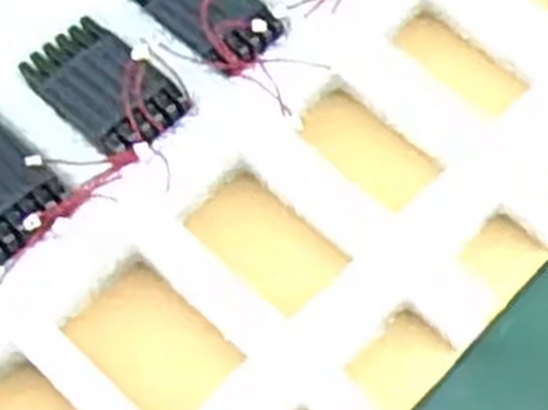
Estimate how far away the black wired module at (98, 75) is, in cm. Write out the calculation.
Endpoints: (47, 42), (157, 136)
True size ~ 3.6 cm
Size in the image = sqrt((157 - 47)**2 + (136 - 42)**2) = 145 px
Focal length ~ 1000 px
Distance from the camera = focal length * true size / size in the image = 1000 * 3.6 / 145 = 24.8 cm
